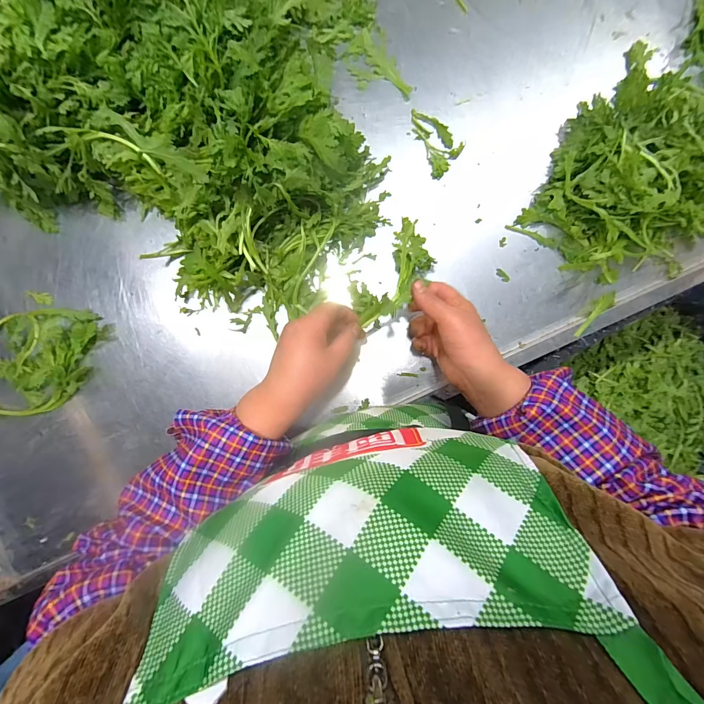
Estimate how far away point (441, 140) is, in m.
0.449
